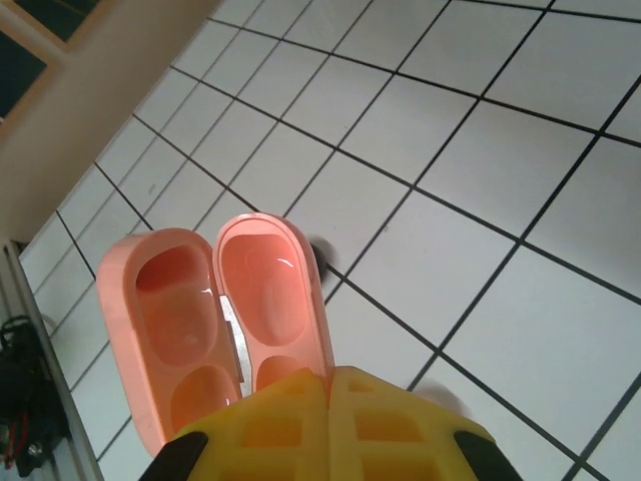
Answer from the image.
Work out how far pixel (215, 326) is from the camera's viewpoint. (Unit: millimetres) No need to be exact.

~96 millimeters

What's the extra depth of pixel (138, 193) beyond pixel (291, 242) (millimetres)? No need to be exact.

~465 millimeters

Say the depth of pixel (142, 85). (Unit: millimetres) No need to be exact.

~673 millimeters

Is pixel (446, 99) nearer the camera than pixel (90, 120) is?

yep

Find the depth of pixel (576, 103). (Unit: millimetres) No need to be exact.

~306 millimeters

